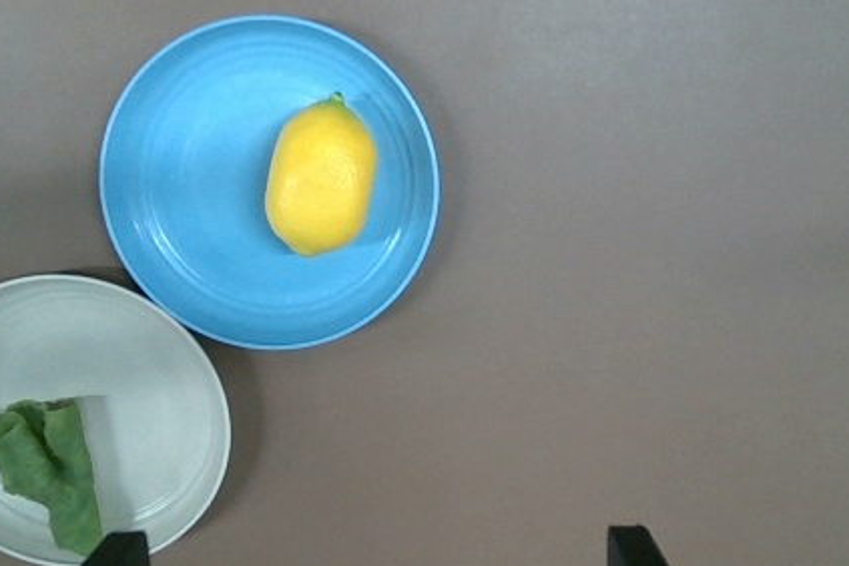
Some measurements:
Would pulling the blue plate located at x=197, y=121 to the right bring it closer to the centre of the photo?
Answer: Yes
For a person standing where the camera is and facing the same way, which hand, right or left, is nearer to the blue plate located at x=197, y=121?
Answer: Left
